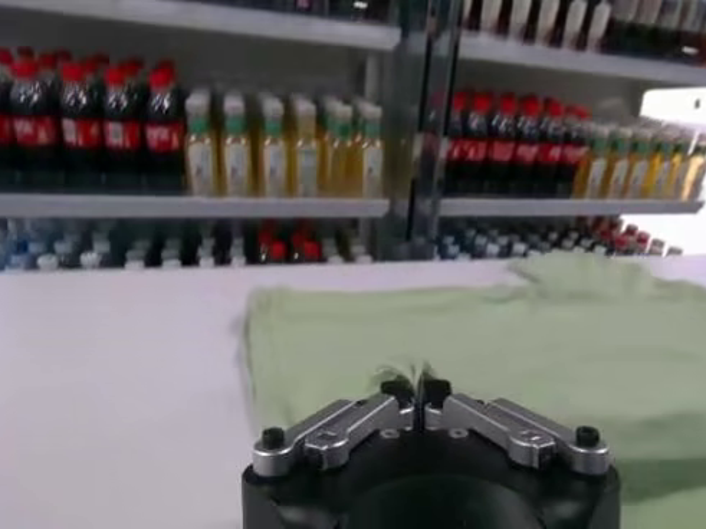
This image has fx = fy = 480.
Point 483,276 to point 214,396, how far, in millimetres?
335 millimetres
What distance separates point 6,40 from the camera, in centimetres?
111.8 centimetres
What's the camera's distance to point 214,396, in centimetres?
32.7 centimetres
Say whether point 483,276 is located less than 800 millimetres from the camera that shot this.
yes
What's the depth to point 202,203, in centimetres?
98.7 centimetres
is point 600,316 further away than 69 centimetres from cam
no
